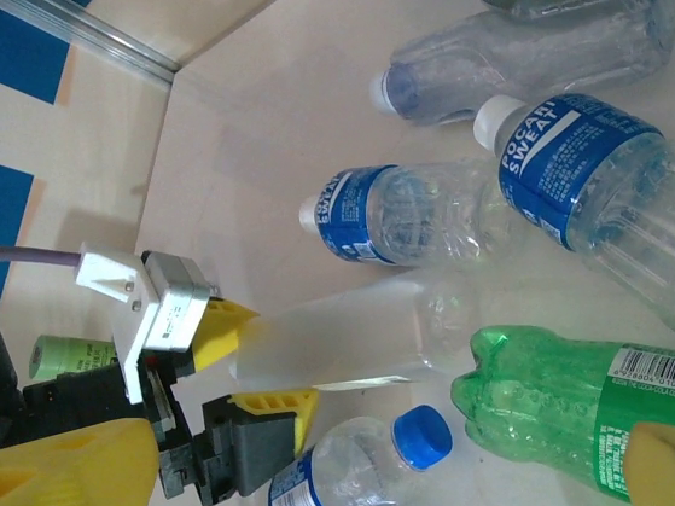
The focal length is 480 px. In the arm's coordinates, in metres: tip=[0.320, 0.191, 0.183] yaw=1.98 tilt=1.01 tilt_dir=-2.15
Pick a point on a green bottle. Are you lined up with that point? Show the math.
Green bottle: pixel (568, 408)
Going straight down, the gripper lands at: (587, 440)
Offset right in the image ≈ -0.006 m
Offset up in the image ≈ 0.011 m
Image right, in the arm's axes = (cos(yaw), sin(yaw)) = (cos(1.98), sin(1.98)) = (-0.398, 0.917)
Image up, in the arm's axes = (-sin(yaw), cos(yaw)) = (-0.917, -0.398)
Move = offset right × image right + offset up × image up = -0.006 × (-0.398, 0.917) + 0.011 × (-0.917, -0.398) = (-0.008, -0.010) m
New position = tip + move = (0.320, 0.191) + (-0.008, -0.010) = (0.312, 0.181) m
Distance to move = √((-0.008)² + (-0.010)²) = 0.013 m
Lined up (within 0.02 m)? 0.013 < 0.02, so yes
